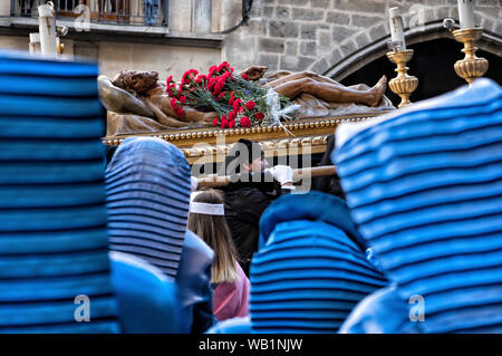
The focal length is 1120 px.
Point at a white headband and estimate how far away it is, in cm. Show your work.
Pixel: (206, 209)
Edges: (190, 207), (224, 210)
Apparent size = √((224 − 190)² + (210 − 207)²) = 34 px
Real size ≈ 14.6 cm
Distance = focal length × real size / apparent size = 1120 × 14.6 / 34 = 480.9 cm
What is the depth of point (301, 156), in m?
6.916
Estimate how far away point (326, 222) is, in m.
3.632
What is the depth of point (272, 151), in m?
6.838
